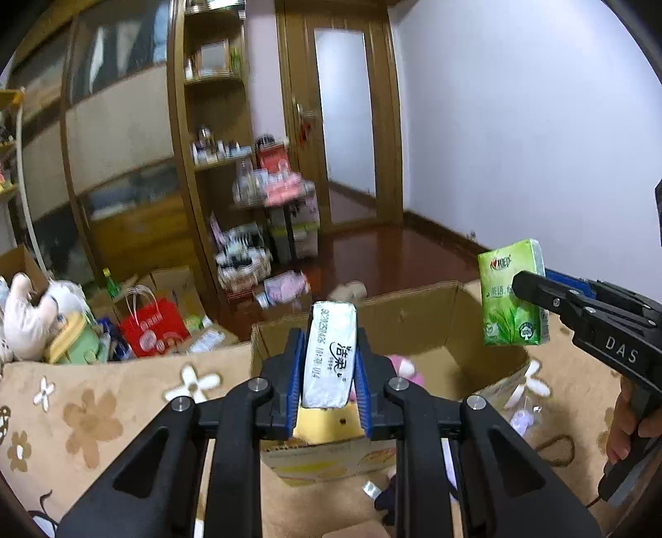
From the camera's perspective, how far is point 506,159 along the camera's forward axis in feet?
3.401

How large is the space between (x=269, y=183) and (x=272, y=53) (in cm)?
112.3

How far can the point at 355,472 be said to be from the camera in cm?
18.5

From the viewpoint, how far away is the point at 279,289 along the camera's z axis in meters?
1.133

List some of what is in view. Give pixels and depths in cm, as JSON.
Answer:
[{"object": "white pack", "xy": [329, 352], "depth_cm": 9.3}, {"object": "box", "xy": [422, 319], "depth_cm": 29.4}]

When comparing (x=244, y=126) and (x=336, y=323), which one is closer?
(x=336, y=323)

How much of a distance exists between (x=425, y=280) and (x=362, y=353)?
1.379 meters

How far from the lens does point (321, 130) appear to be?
64.25 inches

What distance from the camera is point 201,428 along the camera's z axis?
60 millimetres

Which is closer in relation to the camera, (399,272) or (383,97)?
(399,272)

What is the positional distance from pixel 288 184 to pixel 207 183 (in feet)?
1.565

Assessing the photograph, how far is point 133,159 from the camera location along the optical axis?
844mm

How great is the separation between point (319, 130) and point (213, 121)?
0.788 m

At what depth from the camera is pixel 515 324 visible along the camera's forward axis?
138mm

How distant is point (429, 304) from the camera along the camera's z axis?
28.6 centimetres

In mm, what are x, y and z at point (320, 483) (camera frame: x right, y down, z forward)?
(-7, 211, 187)

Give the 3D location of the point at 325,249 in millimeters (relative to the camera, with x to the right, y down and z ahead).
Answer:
(-17, -144, 1771)
